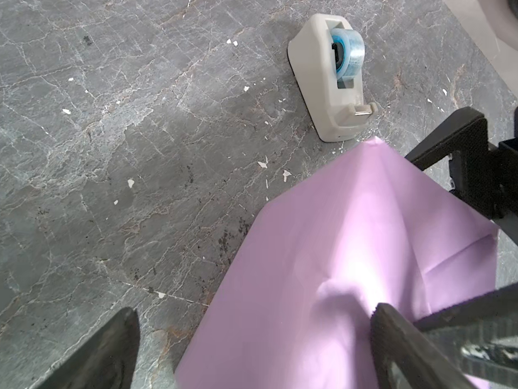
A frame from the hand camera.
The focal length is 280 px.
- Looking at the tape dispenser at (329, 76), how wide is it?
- 6.4 cm
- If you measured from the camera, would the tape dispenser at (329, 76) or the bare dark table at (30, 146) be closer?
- The bare dark table
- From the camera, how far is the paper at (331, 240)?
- 10.5 cm
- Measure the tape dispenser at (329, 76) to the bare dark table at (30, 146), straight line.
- 25.2 cm
